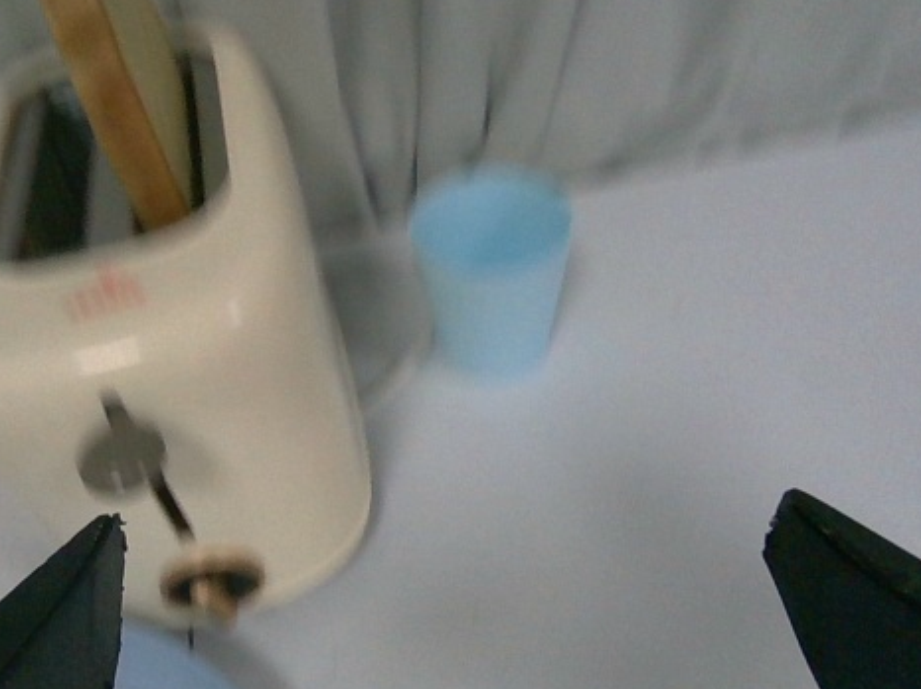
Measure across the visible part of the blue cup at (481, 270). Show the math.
True size ≈ 6.8 cm
Opposite edges: (421, 270), (564, 270)
Size in the image = 564 − 421 = 143 px
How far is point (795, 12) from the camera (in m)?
0.424
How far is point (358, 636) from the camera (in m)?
0.345
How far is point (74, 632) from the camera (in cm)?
8.4
